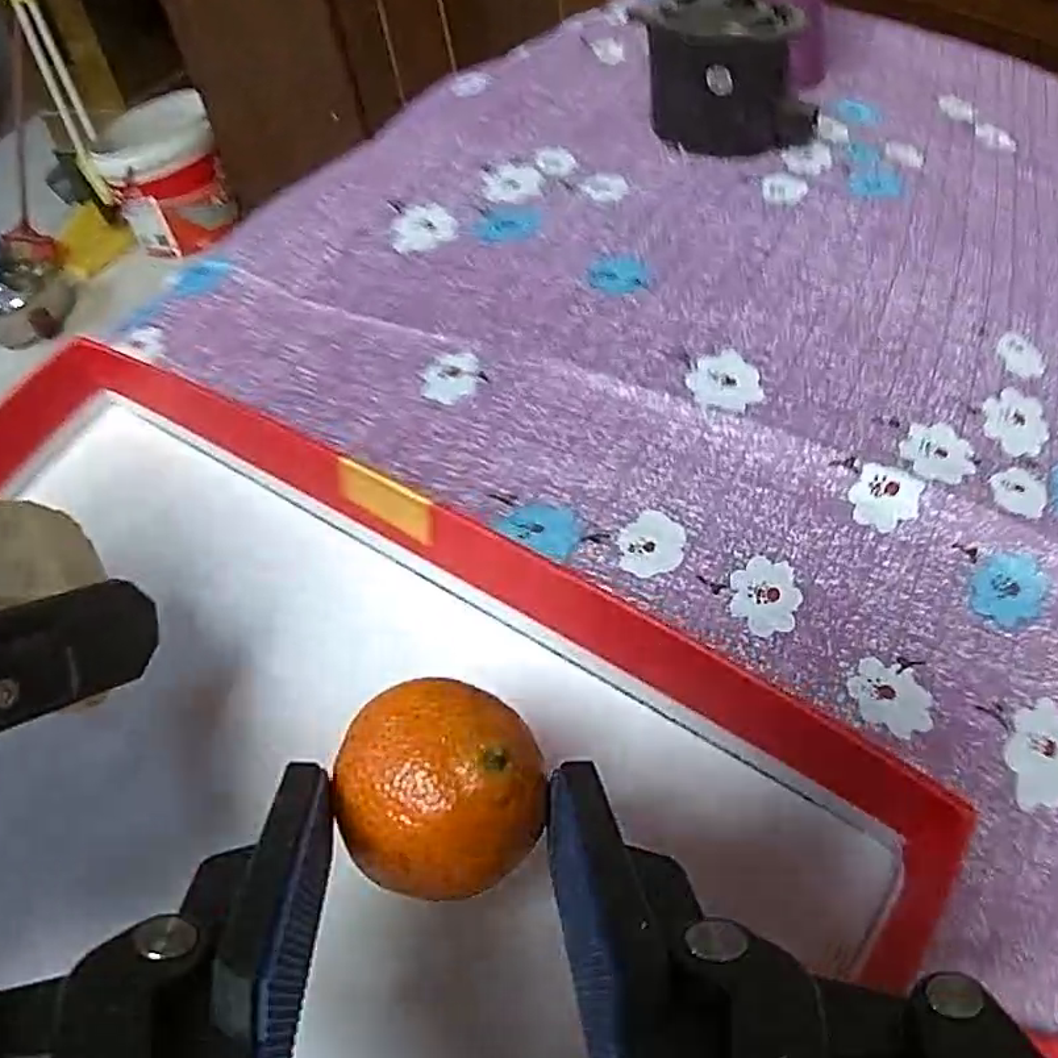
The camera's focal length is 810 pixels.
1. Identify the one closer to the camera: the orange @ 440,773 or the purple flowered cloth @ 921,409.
The orange.
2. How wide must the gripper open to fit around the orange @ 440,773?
It measures about 3.1 cm.
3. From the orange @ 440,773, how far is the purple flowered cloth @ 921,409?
My estimate is 17.7 cm.
